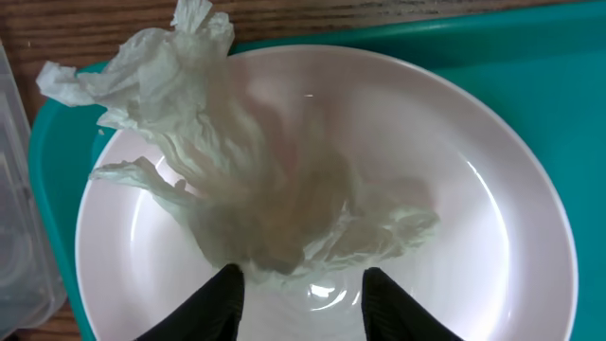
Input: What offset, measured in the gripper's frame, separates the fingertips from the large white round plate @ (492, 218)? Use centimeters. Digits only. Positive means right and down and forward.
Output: 7.0, -0.8, 2.2
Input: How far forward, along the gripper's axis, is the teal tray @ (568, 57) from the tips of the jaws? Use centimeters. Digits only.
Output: 4.2
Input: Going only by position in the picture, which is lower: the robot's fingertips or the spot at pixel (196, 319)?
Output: the spot at pixel (196, 319)
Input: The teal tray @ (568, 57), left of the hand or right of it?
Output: right
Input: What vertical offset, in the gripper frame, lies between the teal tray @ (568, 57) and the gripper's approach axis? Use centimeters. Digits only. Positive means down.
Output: -6.1
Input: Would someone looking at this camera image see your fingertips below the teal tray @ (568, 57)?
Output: yes
